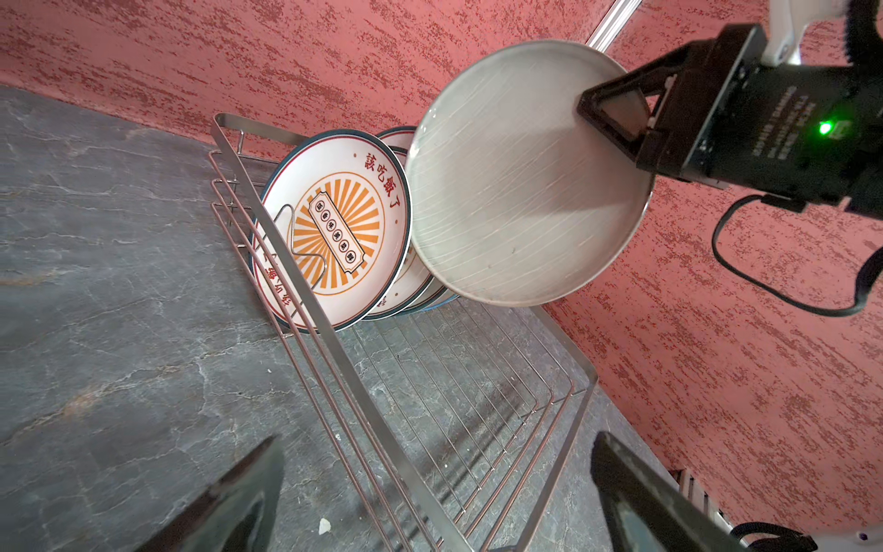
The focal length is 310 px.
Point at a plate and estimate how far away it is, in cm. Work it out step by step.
Position in the image: (529, 196)
Edges: (491, 54), (556, 298)
Size in pixels = √((556 − 491)² + (298 − 54)²) = 253 px
Actual size ≈ 19.6 cm
Depth = focal length × actual size ÷ size in pixels = 310 × 19.6 ÷ 253 = 24.0 cm
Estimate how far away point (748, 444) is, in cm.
55.5
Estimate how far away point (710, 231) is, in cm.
59.6
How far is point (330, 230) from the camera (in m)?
0.295
